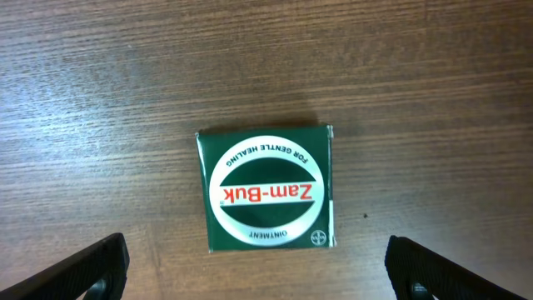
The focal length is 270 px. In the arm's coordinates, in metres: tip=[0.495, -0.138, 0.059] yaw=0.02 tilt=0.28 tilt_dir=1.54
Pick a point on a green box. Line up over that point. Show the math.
Green box: pixel (265, 166)
Going straight down, the gripper lands at: (263, 209)
Gap right in the picture ≈ 0.001 m
Gap up in the picture ≈ 0.022 m
Picture right, in the arm's axes = (cos(yaw), sin(yaw)) = (cos(0.02), sin(0.02)) = (1.000, 0.020)
Picture up, in the arm's axes = (-sin(yaw), cos(yaw)) = (-0.020, 1.000)
Move = gap right · picture right + gap up · picture up = 0.001 · (1.000, 0.020) + 0.022 · (-0.020, 1.000) = (0.001, 0.022) m
Goal = tip + move = (0.495, -0.138) + (0.001, 0.022) = (0.496, -0.116) m
Length of the move = √(0.001² + 0.022²) = 0.022 m
Lined up before the move (within 0.02 m)? 0.022 ≥ 0.02, so no
